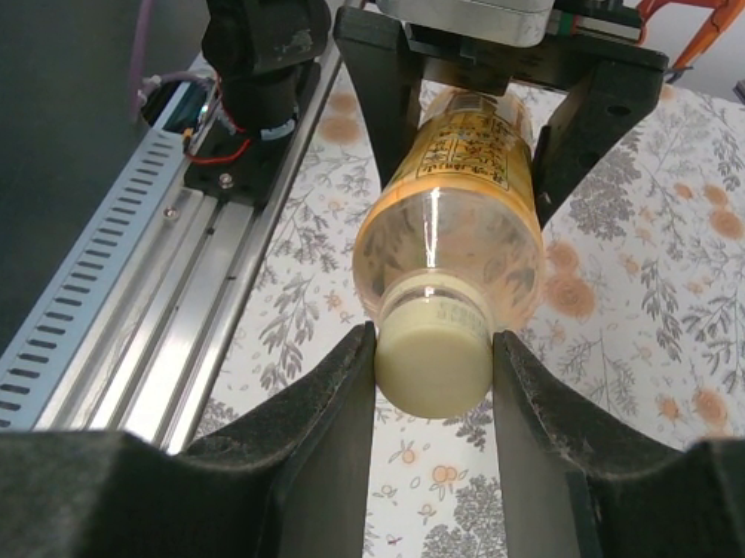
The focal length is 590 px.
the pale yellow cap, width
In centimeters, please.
2.7
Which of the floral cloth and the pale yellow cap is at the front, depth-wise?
pale yellow cap
